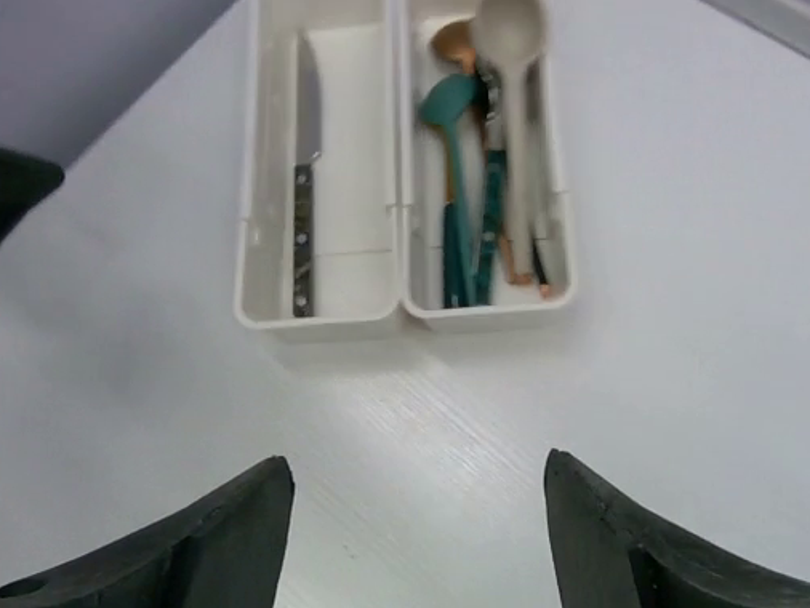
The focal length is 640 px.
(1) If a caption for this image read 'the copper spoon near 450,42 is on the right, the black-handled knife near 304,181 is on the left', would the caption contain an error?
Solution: no
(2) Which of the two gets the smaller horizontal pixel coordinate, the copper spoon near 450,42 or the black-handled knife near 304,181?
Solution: the black-handled knife
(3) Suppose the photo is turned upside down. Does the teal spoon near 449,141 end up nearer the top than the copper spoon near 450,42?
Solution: yes
